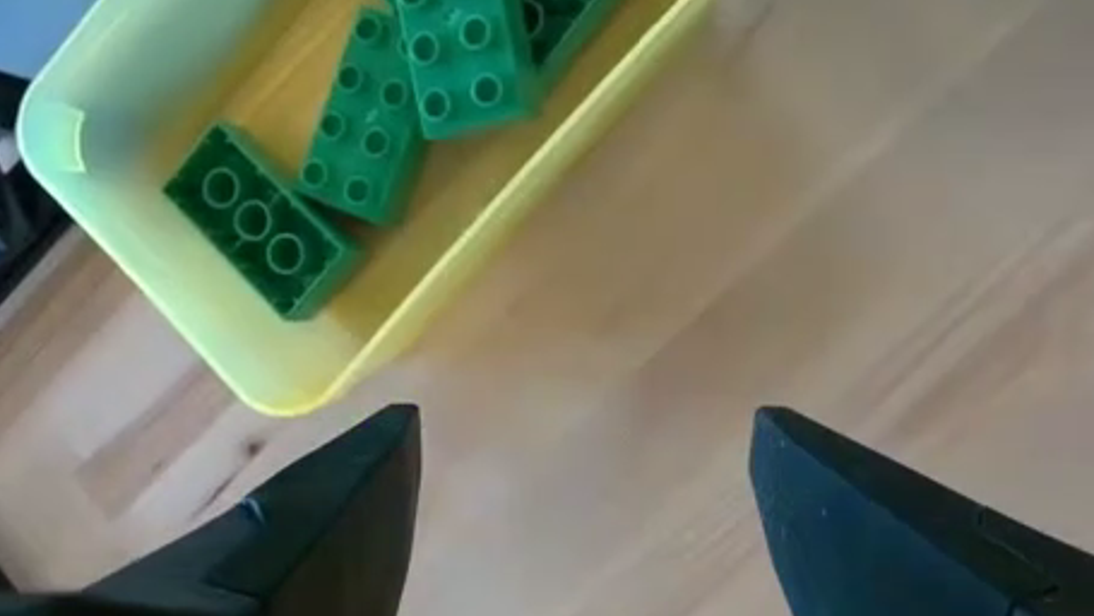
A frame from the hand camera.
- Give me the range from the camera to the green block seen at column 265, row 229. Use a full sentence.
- From the look of it, the green block seen at column 265, row 229 is 0.257 m from the camera.
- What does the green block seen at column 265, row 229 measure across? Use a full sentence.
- The green block seen at column 265, row 229 has a width of 0.031 m.
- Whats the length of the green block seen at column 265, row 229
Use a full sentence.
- The physical length of the green block seen at column 265, row 229 comes to roughly 0.067 m.
